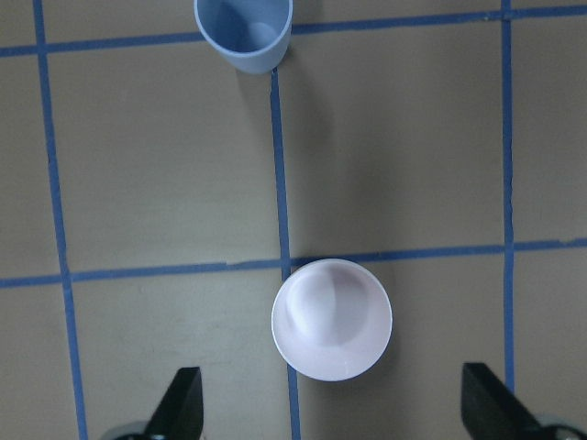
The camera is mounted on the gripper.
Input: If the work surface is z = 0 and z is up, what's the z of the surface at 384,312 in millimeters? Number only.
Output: 34
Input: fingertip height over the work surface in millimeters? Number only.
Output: 296
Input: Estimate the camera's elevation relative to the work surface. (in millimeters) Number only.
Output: 450
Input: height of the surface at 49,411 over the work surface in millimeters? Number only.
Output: 0
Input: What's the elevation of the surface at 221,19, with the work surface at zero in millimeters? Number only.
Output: 31
